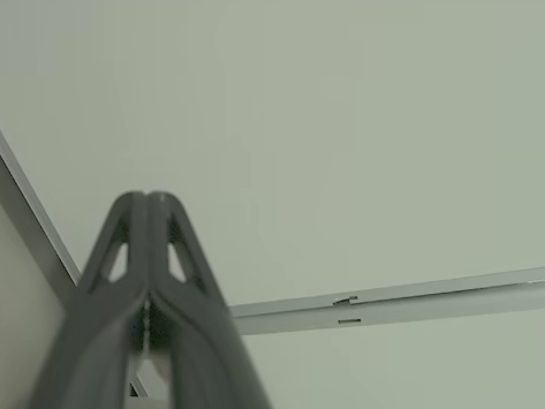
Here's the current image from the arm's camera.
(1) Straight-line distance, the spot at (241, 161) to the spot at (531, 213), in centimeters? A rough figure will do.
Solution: roughly 38 centimeters
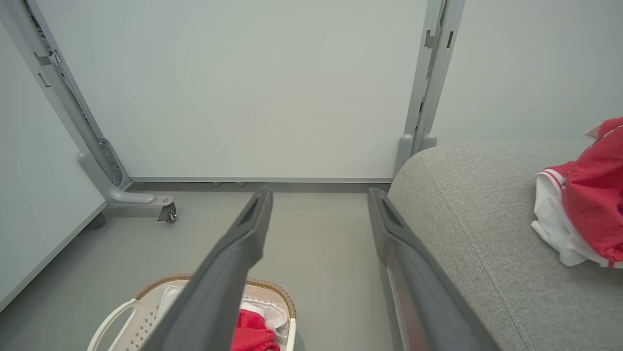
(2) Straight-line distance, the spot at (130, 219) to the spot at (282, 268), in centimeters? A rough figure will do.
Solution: roughly 56 centimeters
